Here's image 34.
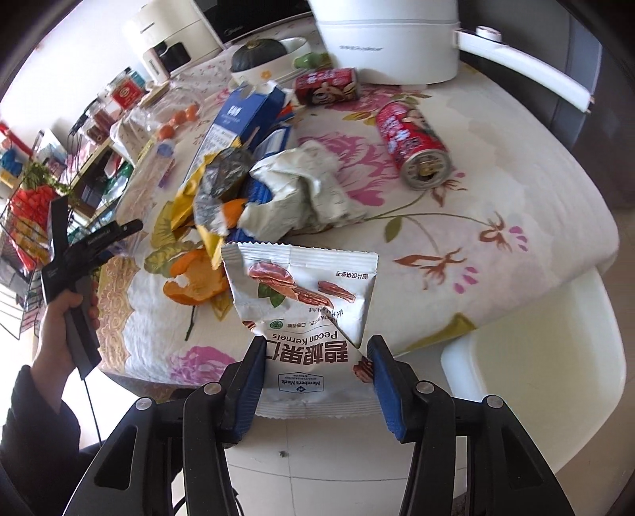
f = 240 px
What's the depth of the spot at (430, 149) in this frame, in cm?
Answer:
15.5
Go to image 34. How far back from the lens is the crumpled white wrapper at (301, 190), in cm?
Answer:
15.9
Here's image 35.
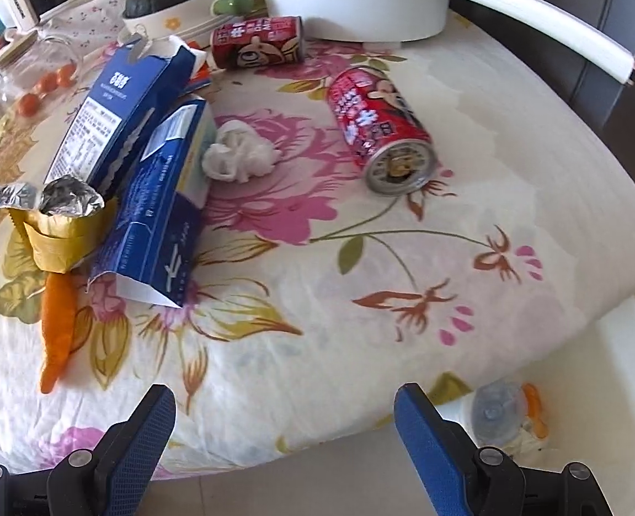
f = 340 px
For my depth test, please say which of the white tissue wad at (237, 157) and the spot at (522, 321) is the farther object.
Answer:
white tissue wad at (237, 157)
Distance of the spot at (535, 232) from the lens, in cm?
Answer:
19.5
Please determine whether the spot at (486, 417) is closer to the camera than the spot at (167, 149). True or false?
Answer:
false
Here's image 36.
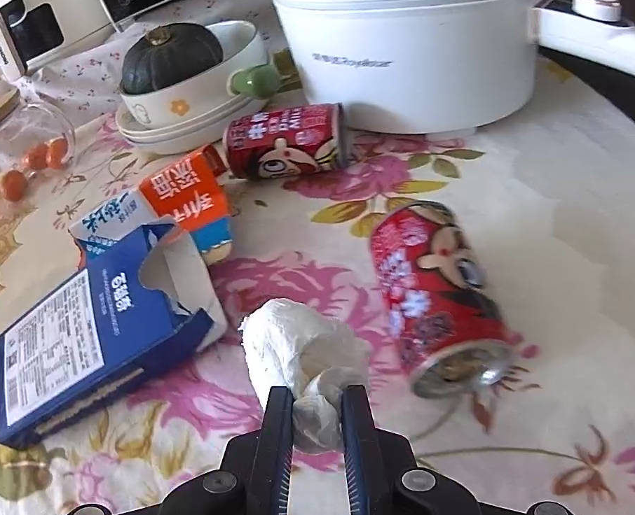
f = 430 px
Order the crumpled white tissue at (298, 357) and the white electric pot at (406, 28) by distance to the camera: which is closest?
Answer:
crumpled white tissue
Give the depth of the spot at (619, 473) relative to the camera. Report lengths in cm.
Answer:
14.1
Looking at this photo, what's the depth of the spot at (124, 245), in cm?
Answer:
26.1
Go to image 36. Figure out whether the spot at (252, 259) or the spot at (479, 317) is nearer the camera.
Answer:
spot at (479, 317)
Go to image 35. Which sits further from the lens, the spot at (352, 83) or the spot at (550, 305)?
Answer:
spot at (352, 83)
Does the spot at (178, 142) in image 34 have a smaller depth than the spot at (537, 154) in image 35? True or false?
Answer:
false
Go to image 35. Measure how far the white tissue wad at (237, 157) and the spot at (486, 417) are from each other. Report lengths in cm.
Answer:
26.4
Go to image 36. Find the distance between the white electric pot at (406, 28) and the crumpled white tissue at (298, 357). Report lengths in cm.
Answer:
22.9
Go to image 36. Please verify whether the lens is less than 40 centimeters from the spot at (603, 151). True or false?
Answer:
true
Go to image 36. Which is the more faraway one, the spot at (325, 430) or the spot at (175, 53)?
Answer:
spot at (175, 53)
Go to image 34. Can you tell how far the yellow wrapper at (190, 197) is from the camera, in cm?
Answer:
16.9
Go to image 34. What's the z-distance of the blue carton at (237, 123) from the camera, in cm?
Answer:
20.1
